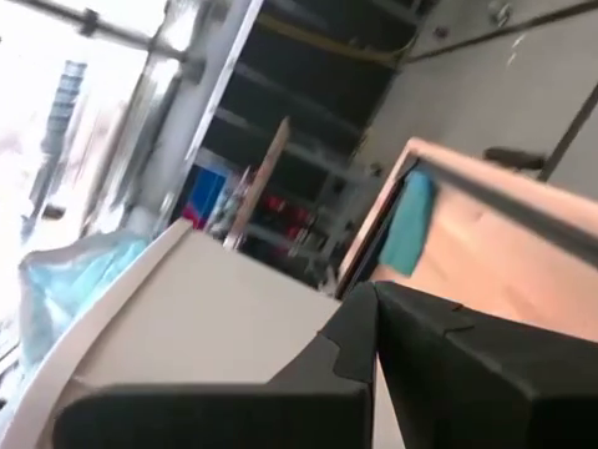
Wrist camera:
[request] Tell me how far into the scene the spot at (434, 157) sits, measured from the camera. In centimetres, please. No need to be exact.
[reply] around 62 centimetres
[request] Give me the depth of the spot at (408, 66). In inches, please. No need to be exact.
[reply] around 167 inches
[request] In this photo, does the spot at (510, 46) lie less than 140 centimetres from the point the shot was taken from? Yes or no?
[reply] no
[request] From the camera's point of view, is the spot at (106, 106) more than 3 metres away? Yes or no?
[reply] yes
